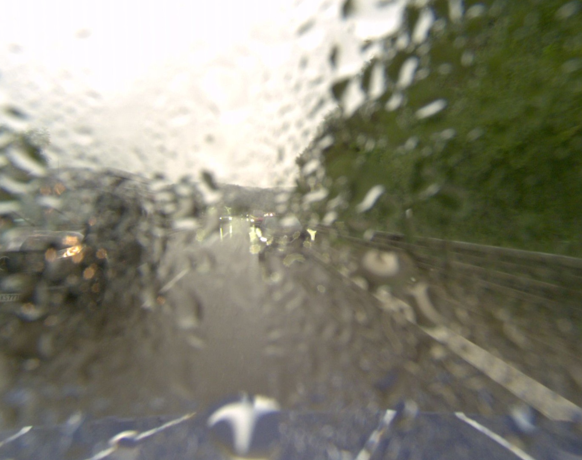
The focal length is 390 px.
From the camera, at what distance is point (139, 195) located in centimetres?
945

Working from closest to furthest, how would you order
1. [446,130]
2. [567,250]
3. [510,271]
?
1. [510,271]
2. [567,250]
3. [446,130]

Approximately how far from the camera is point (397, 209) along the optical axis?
49.2 ft

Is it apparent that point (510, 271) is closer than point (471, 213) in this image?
Yes

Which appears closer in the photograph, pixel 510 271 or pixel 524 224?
pixel 510 271

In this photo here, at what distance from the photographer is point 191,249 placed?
1709 cm

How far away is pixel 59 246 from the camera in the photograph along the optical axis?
5.77 meters

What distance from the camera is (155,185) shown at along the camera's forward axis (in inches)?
1933

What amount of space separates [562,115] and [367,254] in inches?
227

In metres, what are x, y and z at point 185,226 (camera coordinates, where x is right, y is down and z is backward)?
(-10.67, -0.36, -37.67)

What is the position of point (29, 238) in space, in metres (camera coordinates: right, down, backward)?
(-4.22, 0.14, -5.92)

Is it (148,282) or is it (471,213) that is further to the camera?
(471,213)

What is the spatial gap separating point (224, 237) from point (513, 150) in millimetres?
17588

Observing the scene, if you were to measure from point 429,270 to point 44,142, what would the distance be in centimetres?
2030

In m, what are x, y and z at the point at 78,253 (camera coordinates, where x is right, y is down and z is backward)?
(-3.35, 0.37, -5.84)

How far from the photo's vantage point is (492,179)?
1039 cm

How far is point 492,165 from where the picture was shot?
33.2 feet

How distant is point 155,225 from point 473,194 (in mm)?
9045

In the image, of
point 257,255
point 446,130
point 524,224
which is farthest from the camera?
point 257,255

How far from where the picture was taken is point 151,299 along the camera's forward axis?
755 centimetres

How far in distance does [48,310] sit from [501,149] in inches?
389

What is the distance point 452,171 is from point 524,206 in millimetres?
2314

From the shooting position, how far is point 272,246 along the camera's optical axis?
14899mm
